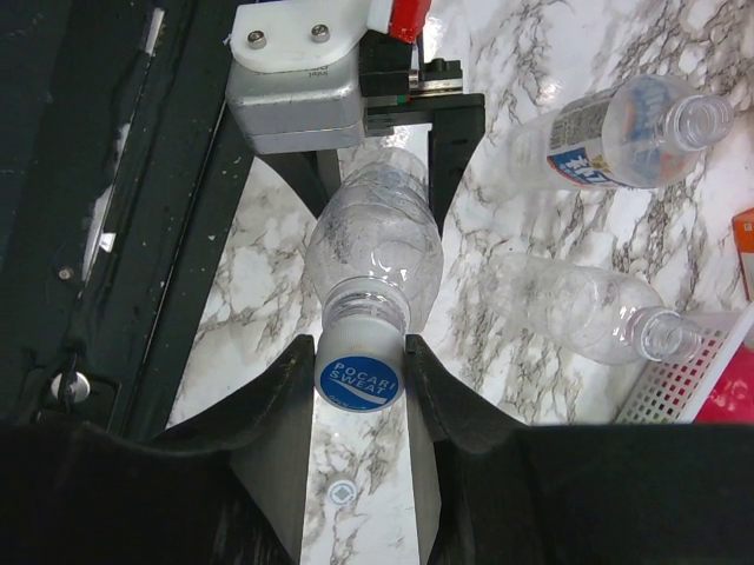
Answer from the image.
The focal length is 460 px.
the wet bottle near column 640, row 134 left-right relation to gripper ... Right.
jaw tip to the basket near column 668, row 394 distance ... 0.410 meters.
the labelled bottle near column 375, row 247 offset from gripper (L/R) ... Right 0.004 meters.
